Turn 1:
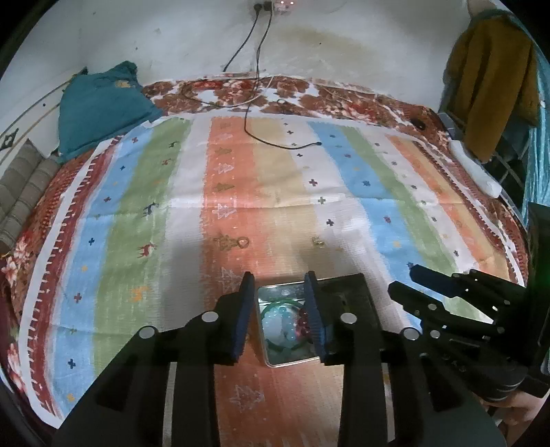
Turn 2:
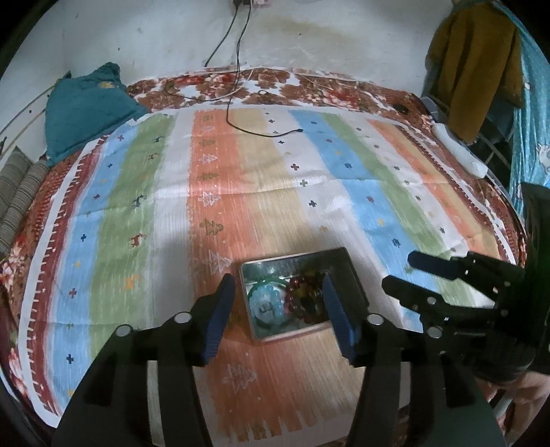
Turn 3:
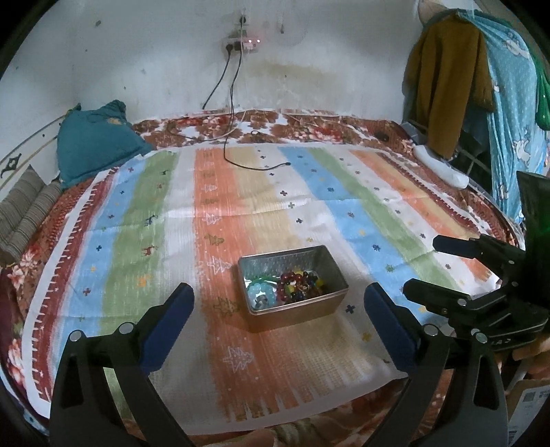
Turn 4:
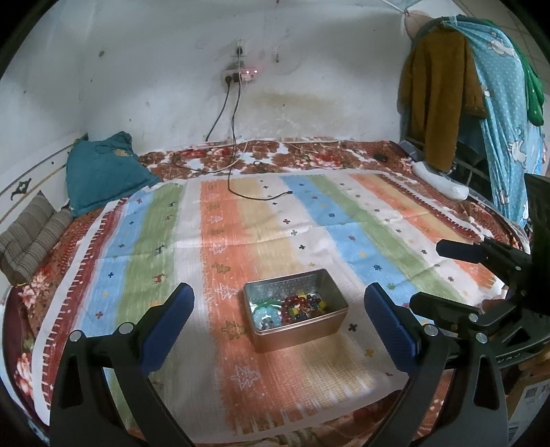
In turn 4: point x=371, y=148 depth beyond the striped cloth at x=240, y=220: 61.7 centimeters
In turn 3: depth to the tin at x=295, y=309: 25.6 centimeters
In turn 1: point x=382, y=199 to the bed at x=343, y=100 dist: 63.4 centimeters
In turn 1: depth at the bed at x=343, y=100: 81.2 centimeters
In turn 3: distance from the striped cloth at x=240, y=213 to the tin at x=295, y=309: 27.5 centimeters
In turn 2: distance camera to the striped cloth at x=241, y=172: 42.8 centimeters
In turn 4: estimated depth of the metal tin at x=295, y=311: 34.3 centimeters
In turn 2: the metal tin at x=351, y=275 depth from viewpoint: 26.0 centimeters
